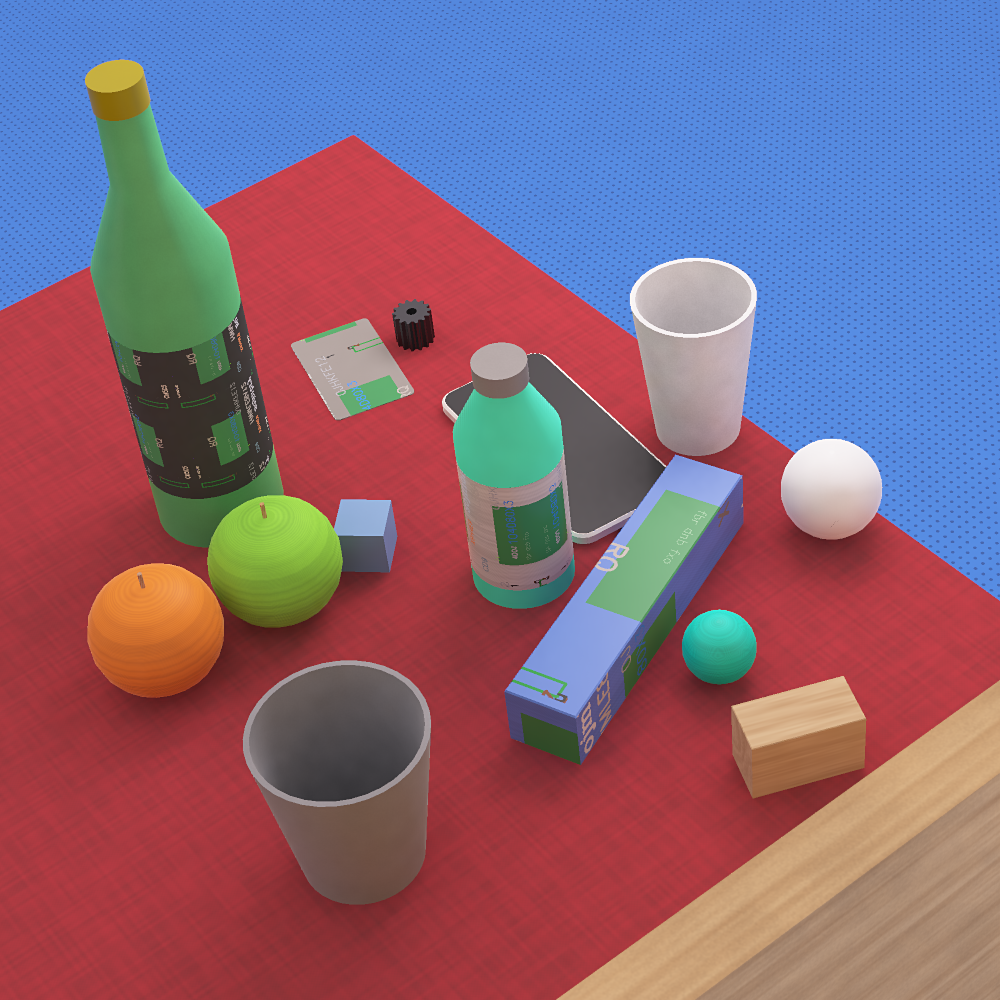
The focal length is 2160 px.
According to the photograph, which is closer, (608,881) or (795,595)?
(608,881)

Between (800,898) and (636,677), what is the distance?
0.675m

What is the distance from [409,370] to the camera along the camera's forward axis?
4.513 feet

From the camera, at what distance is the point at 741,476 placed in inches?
48.11

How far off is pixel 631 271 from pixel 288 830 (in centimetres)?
148.5

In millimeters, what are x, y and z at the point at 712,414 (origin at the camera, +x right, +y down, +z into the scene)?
(124, -50, 1267)

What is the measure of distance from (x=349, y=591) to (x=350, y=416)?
151 mm

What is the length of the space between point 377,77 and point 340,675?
1.826 metres

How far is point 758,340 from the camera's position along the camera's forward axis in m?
2.338

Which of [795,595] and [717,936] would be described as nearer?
[717,936]

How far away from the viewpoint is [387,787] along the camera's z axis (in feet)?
3.312

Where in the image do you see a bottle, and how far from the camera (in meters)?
(175,324), 1.160 meters

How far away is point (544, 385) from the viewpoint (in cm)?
134.0

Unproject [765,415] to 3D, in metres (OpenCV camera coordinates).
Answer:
(0.276, -0.088, 2.251)

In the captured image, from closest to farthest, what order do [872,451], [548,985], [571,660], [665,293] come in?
[548,985]
[571,660]
[665,293]
[872,451]

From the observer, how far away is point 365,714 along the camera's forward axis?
1.085 m

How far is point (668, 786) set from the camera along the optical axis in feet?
3.663

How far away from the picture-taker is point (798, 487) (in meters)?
1.203
